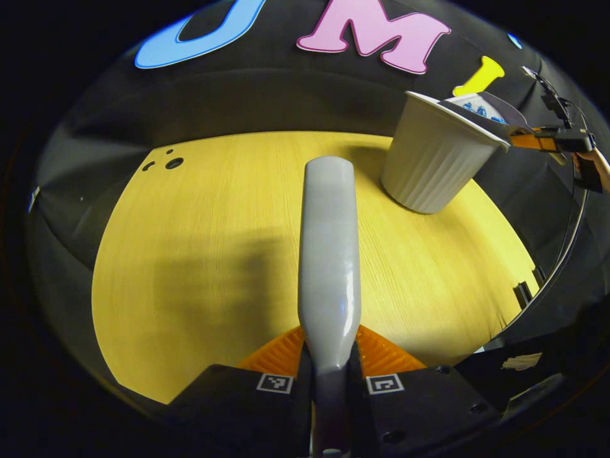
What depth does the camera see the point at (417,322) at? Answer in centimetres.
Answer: Approx. 24.2 centimetres
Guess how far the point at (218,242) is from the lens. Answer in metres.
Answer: Approx. 0.311 metres
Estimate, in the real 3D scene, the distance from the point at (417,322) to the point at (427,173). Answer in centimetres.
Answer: Approx. 29.3 centimetres
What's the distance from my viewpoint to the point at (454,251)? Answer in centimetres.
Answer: Approx. 33.6 centimetres
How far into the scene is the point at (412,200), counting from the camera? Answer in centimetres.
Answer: Approx. 37.6 centimetres
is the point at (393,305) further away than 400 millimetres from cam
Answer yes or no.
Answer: No
